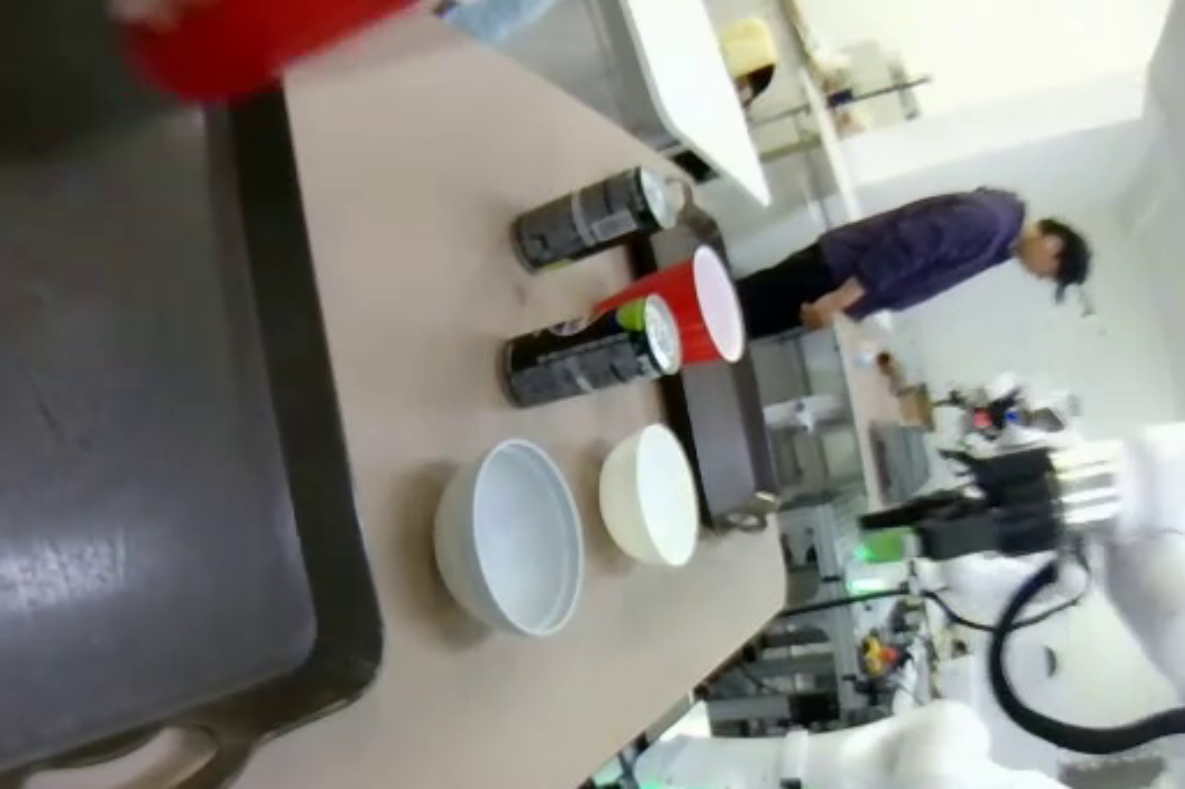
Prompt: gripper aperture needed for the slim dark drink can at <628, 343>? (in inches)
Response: 1.8 inches.

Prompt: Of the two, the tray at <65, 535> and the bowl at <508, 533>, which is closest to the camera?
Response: The tray.

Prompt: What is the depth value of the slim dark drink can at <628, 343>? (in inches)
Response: 20.2 inches.

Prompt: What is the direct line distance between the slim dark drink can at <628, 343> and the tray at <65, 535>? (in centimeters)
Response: 35.1 centimeters.

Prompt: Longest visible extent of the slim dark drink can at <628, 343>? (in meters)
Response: 0.120 meters.

